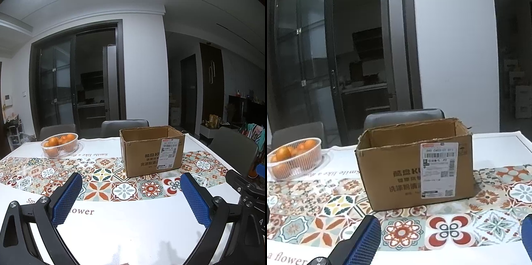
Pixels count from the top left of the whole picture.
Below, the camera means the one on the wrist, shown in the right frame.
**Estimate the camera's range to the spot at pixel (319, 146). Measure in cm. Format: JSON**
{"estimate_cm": 81.3}

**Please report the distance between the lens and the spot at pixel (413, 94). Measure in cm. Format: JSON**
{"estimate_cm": 166.7}

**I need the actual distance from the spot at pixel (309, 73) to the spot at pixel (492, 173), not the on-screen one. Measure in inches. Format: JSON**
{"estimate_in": 72.8}

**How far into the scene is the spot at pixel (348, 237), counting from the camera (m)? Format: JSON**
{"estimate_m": 0.402}

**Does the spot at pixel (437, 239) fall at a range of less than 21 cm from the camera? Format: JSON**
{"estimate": false}

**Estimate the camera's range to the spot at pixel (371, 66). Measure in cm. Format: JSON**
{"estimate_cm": 387.7}

